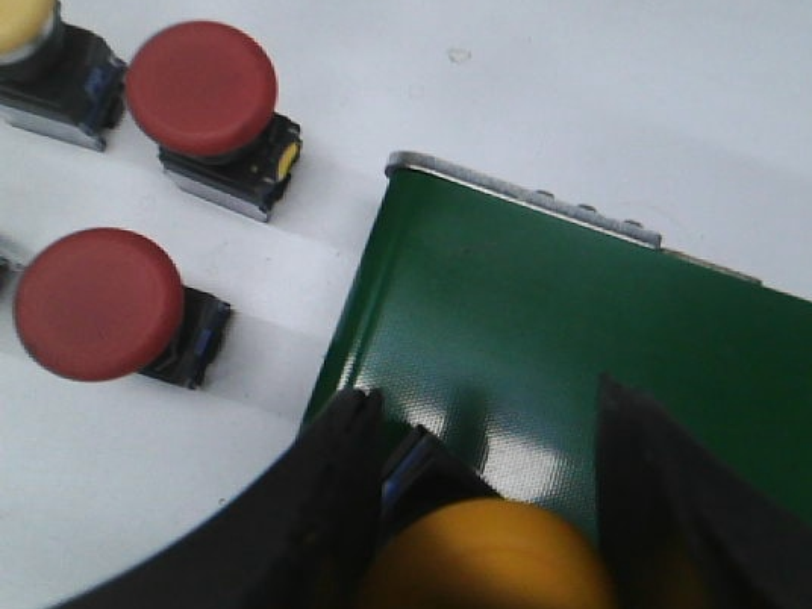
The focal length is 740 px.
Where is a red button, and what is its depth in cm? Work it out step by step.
Location: (99, 302)
Edge pixels: (99, 229), (99, 379)
Size in the image = 379 - 229 = 150 px
True size ≈ 3.6 cm
Distance from the camera = focal length * true size / size in the image = 740 * 3.6 / 150 = 17.8 cm
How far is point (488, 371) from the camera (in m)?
0.20
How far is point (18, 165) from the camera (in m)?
0.25
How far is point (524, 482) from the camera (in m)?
0.19
